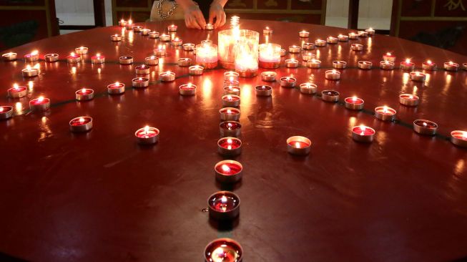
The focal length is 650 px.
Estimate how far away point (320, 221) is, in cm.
82.2
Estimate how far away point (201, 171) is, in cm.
93.7
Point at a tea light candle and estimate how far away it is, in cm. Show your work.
Position in the image: (228, 171)
Edge pixels: (214, 171), (241, 171)
Apparent size = 241 - 214 = 27 px
Real size ≈ 3.8 cm
Depth = focal length * real size / apparent size = 650 * 3.8 / 27 = 91.5 cm
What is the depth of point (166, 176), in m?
0.920
